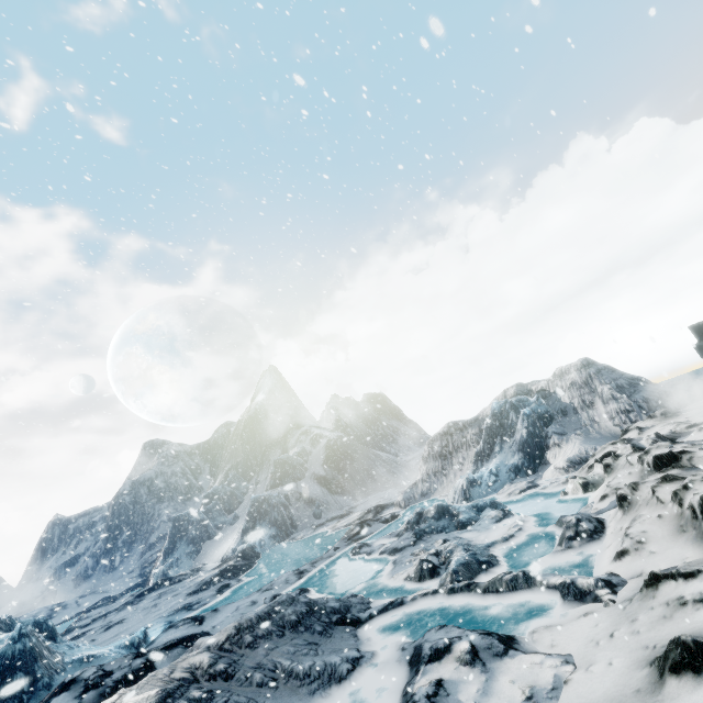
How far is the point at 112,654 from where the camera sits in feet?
53.6

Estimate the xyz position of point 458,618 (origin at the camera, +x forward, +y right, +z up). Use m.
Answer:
(9.41, 2.87, -7.16)

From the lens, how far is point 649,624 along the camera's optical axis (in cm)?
535

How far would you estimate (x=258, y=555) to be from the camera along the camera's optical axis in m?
35.4

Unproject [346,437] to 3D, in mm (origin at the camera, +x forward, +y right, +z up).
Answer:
(58500, -823, -14351)

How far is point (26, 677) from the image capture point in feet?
46.2

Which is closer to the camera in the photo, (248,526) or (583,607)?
(583,607)

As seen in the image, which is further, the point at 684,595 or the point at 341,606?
the point at 341,606

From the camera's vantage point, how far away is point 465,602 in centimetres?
976

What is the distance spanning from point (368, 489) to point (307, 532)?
13.6m

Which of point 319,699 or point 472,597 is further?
point 472,597

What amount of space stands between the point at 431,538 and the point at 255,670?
9849mm

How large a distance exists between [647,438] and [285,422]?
62398 millimetres

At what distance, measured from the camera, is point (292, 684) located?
8297 millimetres

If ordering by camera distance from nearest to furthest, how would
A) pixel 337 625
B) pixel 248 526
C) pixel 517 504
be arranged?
pixel 337 625, pixel 517 504, pixel 248 526

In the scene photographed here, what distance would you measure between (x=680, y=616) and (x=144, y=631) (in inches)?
900

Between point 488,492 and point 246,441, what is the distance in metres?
56.8

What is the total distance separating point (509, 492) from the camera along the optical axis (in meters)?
19.8

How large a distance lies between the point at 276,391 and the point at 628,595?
76315mm

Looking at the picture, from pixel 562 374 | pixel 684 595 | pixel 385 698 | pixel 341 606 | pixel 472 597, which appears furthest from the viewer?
pixel 562 374

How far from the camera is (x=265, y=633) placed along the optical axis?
10.0 meters

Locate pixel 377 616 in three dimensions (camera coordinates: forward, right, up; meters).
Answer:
(10.75, 0.79, -8.11)

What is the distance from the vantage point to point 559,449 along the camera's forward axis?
2189cm
